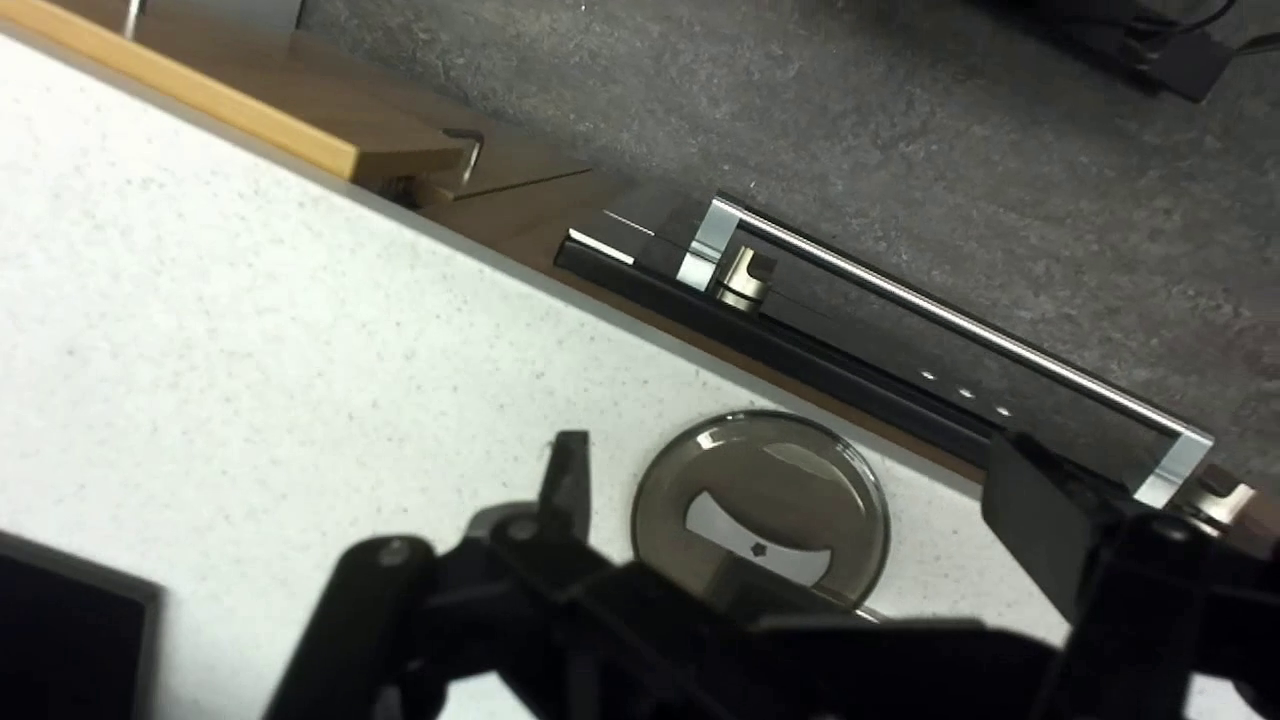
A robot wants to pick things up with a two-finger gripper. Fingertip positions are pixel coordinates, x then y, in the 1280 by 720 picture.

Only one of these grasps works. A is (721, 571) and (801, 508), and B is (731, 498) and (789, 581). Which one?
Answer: A

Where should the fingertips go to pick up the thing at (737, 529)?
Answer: [[739, 571], [774, 507]]

